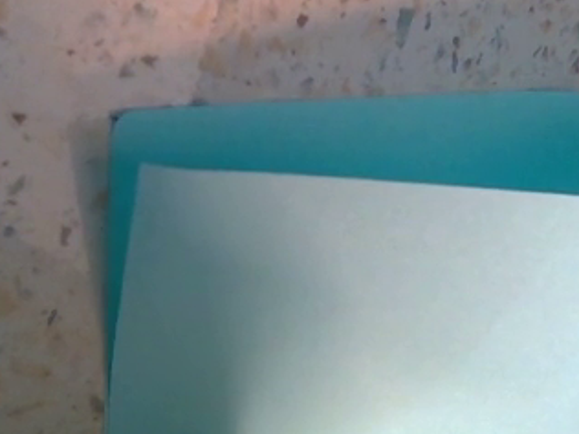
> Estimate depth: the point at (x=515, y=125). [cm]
9.6 centimeters
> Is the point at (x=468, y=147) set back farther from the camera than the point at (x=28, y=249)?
yes
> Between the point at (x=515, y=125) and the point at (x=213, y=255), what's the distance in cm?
4.7 centimeters
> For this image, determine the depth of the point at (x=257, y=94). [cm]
7.4 centimeters
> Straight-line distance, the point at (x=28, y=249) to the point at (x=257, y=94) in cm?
2.8 centimeters
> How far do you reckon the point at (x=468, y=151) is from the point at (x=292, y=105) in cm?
2.4 centimeters
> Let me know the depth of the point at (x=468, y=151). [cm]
8.8 centimeters
